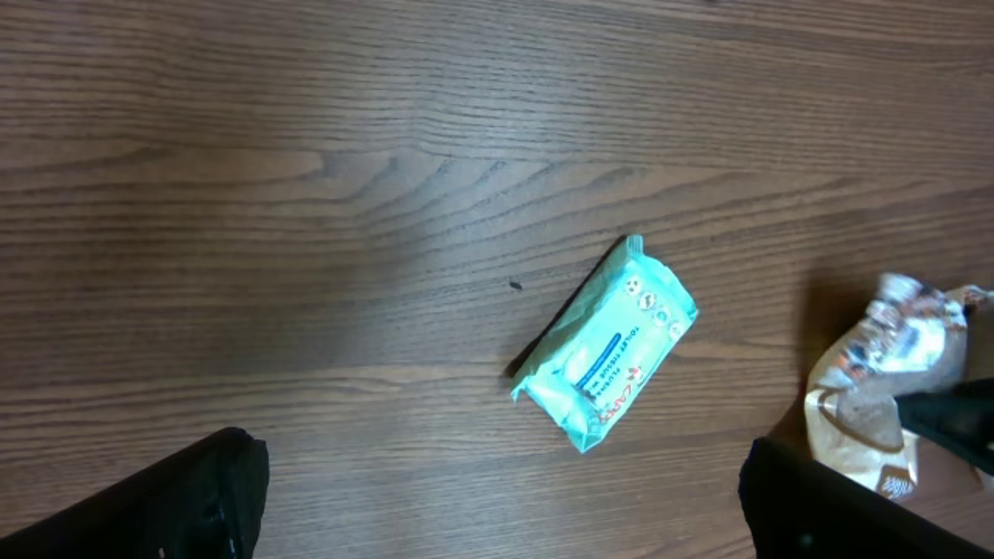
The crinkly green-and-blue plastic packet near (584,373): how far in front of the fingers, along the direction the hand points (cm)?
About 18.2 cm.

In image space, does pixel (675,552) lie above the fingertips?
No.

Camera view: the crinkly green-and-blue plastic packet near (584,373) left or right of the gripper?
Right.

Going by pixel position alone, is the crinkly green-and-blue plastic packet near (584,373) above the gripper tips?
Yes.

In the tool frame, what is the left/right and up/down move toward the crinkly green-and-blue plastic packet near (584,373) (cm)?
5.3 cm right, then 11.5 cm down.

